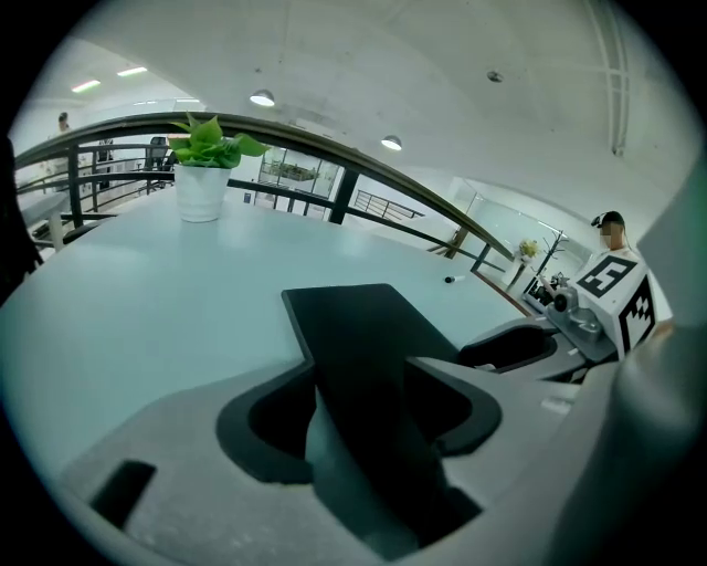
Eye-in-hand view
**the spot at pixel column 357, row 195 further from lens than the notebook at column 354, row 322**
yes

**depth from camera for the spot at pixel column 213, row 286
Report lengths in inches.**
5.4 in

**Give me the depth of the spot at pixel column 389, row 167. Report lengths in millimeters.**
631 mm

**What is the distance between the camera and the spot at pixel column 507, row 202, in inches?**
131.1 in

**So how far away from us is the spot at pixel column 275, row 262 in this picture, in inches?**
8.5 in

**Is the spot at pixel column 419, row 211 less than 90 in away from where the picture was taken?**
no

